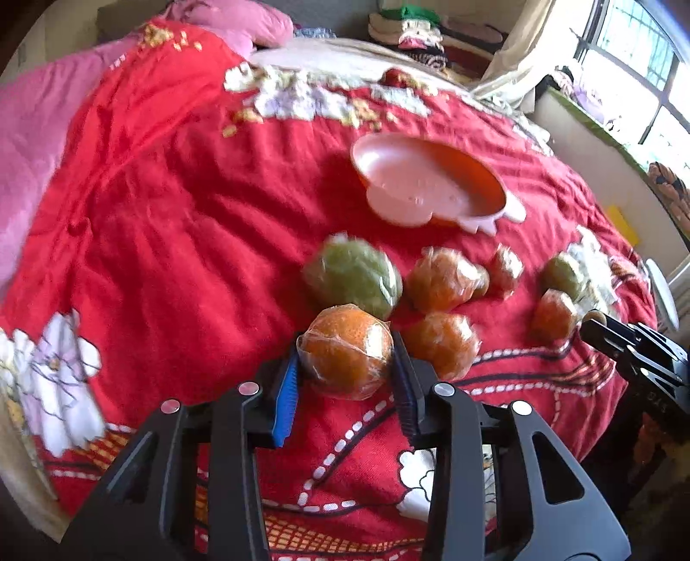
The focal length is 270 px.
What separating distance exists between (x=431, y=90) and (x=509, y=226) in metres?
0.365

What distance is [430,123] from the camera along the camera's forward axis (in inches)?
12.39

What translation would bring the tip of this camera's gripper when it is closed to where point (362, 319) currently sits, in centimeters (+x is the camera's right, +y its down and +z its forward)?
(0.7, -1.8, -2.8)

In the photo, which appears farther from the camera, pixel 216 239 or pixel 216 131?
pixel 216 131

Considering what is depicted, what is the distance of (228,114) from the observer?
25.3 centimetres

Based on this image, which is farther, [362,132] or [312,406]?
[362,132]

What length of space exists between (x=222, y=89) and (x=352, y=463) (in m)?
0.487

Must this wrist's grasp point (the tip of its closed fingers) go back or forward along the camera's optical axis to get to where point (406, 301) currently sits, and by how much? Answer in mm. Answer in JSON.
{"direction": "forward", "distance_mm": 29}

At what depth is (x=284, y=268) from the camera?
0.519 ft

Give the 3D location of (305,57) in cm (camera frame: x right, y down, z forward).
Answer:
(-12.6, -69.5, 62.5)

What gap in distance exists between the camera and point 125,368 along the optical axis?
0.099m

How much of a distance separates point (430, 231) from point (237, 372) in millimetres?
164

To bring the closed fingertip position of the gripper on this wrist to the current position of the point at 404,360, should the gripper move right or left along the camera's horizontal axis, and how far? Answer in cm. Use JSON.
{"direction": "right", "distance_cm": 2.2}

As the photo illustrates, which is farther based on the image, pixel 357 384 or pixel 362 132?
pixel 362 132

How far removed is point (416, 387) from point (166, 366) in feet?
0.380

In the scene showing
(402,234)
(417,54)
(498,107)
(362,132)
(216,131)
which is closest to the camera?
(402,234)

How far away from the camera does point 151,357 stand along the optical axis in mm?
105

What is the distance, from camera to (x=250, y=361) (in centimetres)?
11.8

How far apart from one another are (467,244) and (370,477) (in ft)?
0.587

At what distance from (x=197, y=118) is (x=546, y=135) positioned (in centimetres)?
171.2

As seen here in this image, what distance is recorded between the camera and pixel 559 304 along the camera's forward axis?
0.152 metres

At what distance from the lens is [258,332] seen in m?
0.129

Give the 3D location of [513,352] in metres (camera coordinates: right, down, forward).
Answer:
(0.117, 0.053, 0.152)

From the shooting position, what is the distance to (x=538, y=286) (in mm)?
193

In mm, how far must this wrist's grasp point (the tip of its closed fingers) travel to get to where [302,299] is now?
37

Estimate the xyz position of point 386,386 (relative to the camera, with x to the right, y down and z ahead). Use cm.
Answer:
(2.2, 5.7, 12.8)

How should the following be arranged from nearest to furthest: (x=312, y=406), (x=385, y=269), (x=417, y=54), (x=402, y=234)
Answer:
(x=312, y=406)
(x=385, y=269)
(x=402, y=234)
(x=417, y=54)
